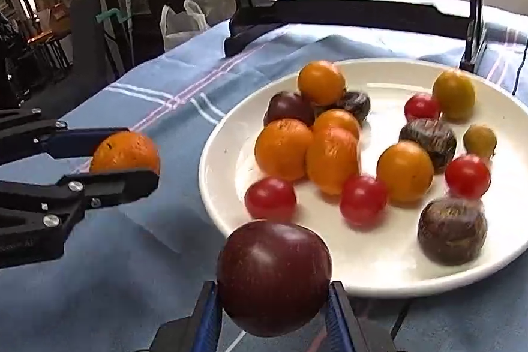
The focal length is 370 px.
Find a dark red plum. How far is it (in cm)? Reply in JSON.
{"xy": [275, 276], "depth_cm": 10.8}
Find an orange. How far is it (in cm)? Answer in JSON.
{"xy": [125, 152], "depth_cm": 19.2}
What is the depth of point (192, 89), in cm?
44.4
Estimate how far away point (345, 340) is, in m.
0.09
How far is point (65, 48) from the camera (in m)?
2.80
